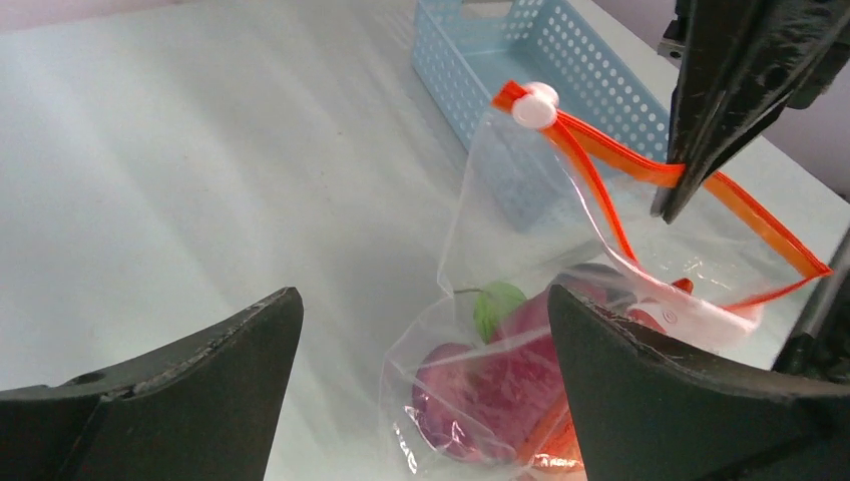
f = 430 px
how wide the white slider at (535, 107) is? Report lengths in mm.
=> Somewhere near 15mm.
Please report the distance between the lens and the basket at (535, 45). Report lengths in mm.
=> The camera is 589mm from the basket at (535, 45).
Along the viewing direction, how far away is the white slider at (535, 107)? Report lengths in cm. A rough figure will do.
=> Around 16cm.
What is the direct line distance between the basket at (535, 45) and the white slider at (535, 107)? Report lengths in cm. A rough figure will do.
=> Just about 50cm.
